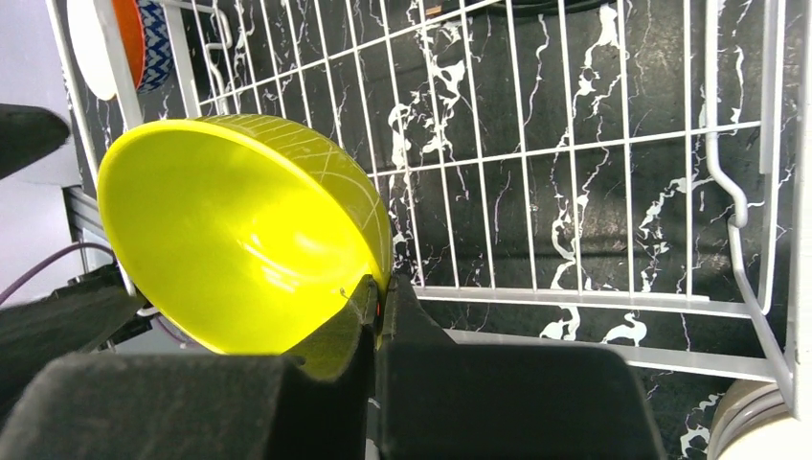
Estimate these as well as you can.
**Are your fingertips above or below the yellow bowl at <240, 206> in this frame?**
below

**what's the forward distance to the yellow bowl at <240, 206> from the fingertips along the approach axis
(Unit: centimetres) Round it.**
5 centimetres

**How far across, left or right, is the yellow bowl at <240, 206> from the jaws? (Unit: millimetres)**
66 millimetres left

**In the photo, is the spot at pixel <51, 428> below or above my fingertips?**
below

